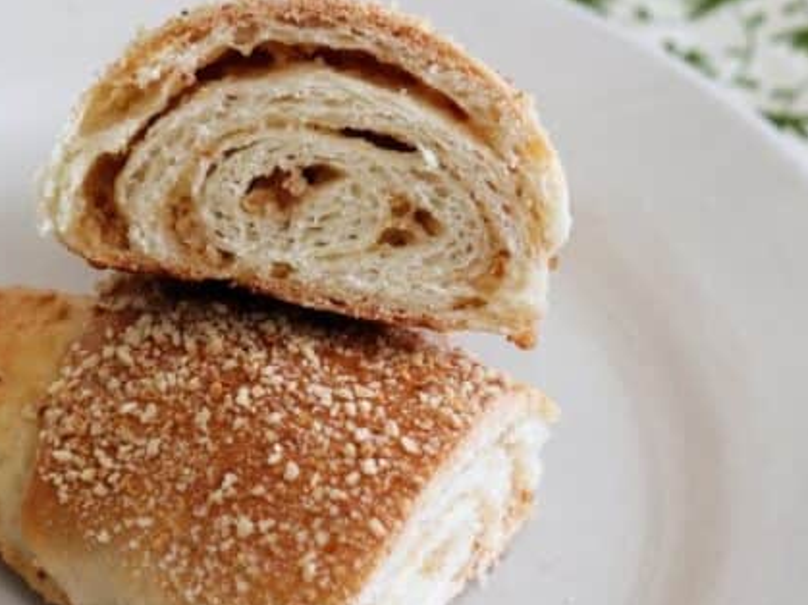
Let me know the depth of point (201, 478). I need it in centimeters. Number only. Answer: 41.6
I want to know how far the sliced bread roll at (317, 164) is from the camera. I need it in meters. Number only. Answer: 0.439
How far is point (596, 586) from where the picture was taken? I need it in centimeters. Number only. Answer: 43.5
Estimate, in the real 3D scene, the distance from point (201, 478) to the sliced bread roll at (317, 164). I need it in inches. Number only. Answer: 1.9
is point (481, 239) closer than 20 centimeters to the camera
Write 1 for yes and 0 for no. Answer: 0
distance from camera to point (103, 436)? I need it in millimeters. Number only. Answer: 425
